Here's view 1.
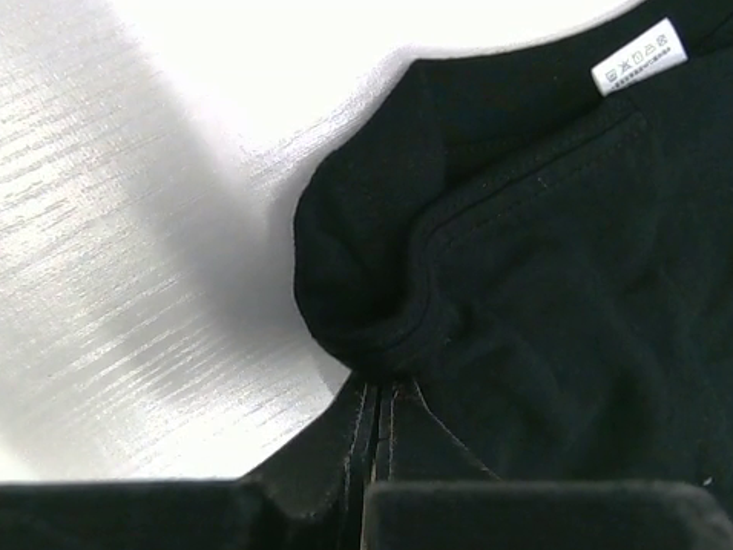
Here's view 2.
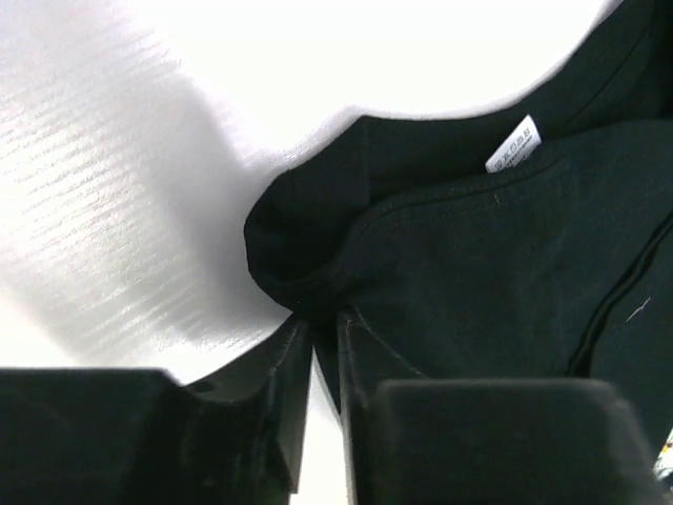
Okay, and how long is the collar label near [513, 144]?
The actual length of the collar label near [513, 144] is close to 24 mm.
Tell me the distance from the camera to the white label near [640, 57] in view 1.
The camera is separated from the white label near [640, 57] in view 1 by 161 mm.
